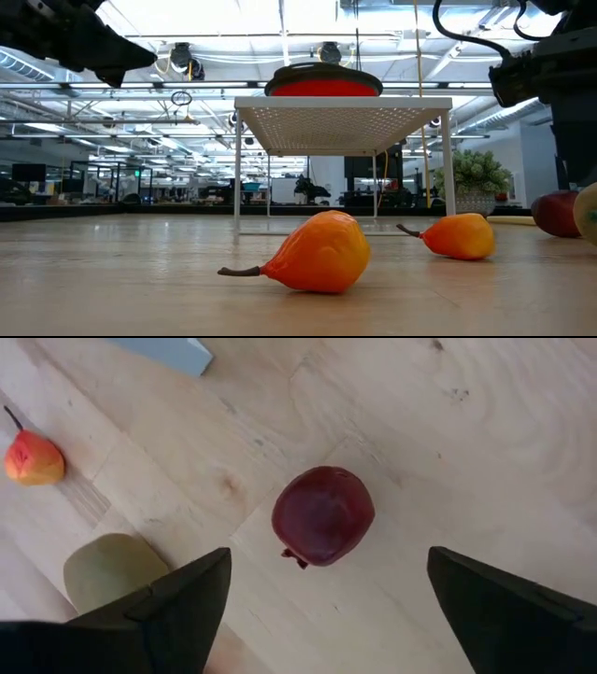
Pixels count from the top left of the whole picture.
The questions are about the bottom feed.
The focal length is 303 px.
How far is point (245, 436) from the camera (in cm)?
17.3
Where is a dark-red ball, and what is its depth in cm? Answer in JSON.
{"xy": [323, 516], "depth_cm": 13.0}
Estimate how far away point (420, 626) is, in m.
0.17
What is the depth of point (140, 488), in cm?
19.7
